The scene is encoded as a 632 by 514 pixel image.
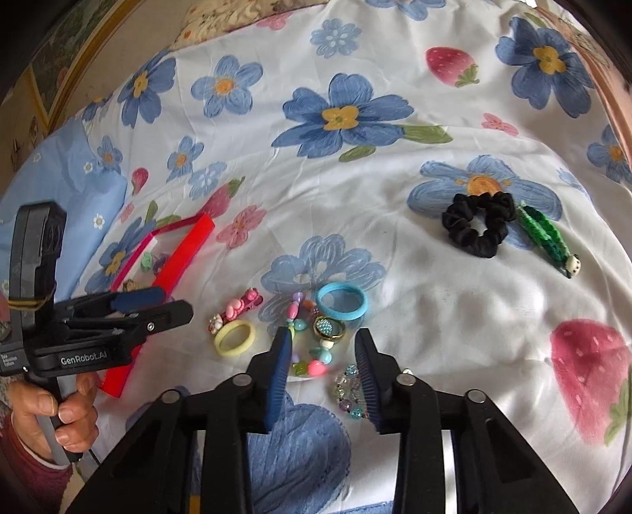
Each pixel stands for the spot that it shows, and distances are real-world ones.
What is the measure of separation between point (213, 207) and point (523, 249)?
44.3 centimetres

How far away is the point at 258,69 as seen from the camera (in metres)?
0.397

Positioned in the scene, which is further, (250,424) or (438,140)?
(438,140)

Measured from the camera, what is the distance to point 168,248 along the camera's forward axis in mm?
370

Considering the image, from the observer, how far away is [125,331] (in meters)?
0.107

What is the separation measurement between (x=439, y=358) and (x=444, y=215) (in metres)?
0.117

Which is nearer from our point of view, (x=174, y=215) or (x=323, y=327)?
(x=323, y=327)

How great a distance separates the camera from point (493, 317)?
135mm

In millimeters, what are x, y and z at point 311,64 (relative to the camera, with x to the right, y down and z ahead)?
(-19, -447, 387)

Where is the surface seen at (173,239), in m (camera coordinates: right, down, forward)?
(-0.264, -0.056, 0.379)

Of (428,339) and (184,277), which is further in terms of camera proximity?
(184,277)

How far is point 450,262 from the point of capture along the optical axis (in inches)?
6.75

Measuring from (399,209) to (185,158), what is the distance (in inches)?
22.84

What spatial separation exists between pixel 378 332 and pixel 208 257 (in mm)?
236

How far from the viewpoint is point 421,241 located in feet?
0.627

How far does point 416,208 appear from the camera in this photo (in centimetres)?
22.4

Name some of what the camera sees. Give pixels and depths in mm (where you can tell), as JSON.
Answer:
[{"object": "green clip", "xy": [546, 241]}, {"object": "yellow ring", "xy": [234, 338]}, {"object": "blue ring", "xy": [341, 302]}, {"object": "bedspread", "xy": [395, 245], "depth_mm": 202}, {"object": "colourful bead bracelet", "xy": [305, 356]}, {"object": "clear bead bracelet", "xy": [349, 390]}]

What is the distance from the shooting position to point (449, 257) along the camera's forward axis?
0.174m
